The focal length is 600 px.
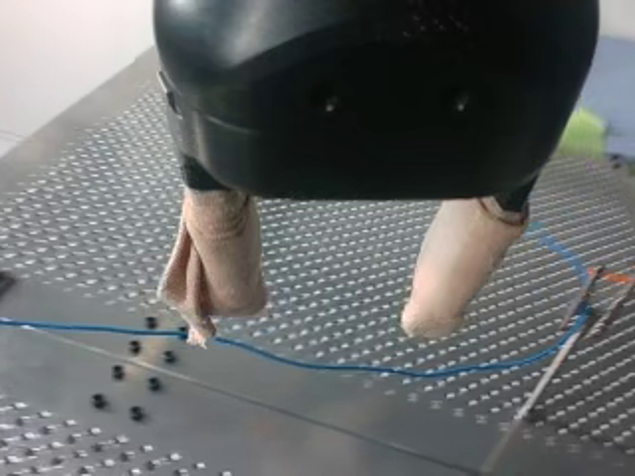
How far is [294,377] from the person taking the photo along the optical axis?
511 mm

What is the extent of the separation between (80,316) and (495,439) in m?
0.367

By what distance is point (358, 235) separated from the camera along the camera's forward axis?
700mm

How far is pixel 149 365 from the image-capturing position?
0.489m

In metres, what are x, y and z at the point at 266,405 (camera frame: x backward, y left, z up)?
(-0.482, 0.041, -0.135)

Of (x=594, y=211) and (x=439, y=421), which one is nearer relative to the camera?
(x=439, y=421)

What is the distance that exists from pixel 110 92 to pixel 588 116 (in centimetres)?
79.2

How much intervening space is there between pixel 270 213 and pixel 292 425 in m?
0.290

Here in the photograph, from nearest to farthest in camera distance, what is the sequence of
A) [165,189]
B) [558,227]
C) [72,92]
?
[165,189], [558,227], [72,92]

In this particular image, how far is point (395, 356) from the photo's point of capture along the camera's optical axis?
557mm

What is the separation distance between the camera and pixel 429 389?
53.1 centimetres

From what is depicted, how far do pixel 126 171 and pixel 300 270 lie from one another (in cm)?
24.8

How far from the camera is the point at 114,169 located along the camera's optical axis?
0.703m

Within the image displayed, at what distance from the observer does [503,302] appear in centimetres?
65.3

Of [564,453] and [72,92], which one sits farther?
[72,92]

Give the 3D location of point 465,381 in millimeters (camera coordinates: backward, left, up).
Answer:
(-546, -134, -131)

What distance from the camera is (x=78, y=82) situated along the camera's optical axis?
1699mm
